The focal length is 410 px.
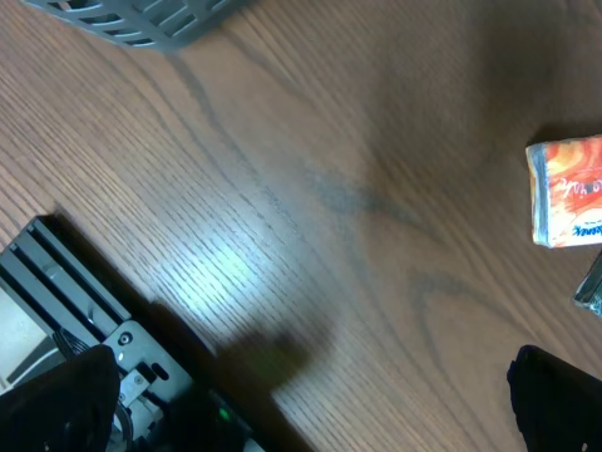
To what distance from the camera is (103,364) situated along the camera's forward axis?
91 millimetres

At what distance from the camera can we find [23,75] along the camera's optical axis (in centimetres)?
32.0

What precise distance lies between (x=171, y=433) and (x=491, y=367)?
0.244m

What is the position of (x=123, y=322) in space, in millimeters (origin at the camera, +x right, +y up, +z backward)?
(-130, -70, -299)

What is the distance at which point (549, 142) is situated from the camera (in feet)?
0.891

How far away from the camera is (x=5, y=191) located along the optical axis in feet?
1.075

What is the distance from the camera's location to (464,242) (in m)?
0.306

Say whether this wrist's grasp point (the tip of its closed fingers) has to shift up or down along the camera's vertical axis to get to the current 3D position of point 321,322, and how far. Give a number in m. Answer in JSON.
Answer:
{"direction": "down", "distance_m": 0.041}

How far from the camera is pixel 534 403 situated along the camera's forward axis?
3.31 inches

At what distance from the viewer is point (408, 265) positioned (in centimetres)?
31.0

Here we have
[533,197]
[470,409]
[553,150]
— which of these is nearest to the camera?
[553,150]

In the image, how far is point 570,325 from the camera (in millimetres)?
305

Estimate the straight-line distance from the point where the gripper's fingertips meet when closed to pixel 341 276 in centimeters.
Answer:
22.1

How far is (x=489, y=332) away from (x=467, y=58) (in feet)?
0.681

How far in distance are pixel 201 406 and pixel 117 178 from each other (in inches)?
7.24

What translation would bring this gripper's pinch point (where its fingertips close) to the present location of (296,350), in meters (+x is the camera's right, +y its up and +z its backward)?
(-0.004, -0.064, -0.225)

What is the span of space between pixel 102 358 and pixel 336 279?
0.774ft

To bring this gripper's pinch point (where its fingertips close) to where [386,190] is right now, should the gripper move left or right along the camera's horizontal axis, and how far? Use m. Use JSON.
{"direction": "right", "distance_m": 0.064}

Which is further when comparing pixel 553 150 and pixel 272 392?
pixel 272 392

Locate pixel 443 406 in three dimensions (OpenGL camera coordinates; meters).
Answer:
(0.112, -0.142, -0.316)

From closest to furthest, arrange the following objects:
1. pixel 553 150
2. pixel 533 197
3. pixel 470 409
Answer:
pixel 553 150
pixel 533 197
pixel 470 409

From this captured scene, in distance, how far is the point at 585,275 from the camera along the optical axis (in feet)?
0.991

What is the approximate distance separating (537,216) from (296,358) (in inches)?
8.21

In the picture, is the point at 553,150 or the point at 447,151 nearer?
the point at 553,150

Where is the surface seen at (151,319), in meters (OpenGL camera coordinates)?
(-0.119, -0.074, -0.326)

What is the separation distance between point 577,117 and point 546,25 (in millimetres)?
71
